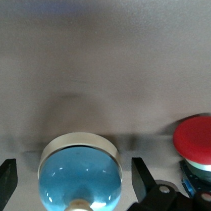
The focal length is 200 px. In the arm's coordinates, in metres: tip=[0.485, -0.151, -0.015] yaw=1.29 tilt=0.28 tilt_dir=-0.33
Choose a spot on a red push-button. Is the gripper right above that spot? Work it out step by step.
Red push-button: at (209, 141)
Spot straight below the gripper: (74, 161)
Offset right in the image ~ 0.084 m
Offset up in the image ~ 0.046 m
Image right, in the arm's axes = (cos(yaw), sin(yaw)) = (cos(1.29), sin(1.29)) = (0.277, 0.961)
Image up, in the arm's axes = (-sin(yaw), cos(yaw)) = (-0.961, 0.277)
Move = offset right * image right + offset up * image up = 0.084 * (0.277, 0.961) + 0.046 * (-0.961, 0.277) = (-0.021, 0.093) m
Target = tip + move = (0.485, -0.151) + (-0.021, 0.093) = (0.464, -0.058) m
Distance to move = sqrt((-0.021)**2 + 0.093**2) = 0.095 m
Lined up (within 0.02 m)? 0.095 >= 0.02, so no
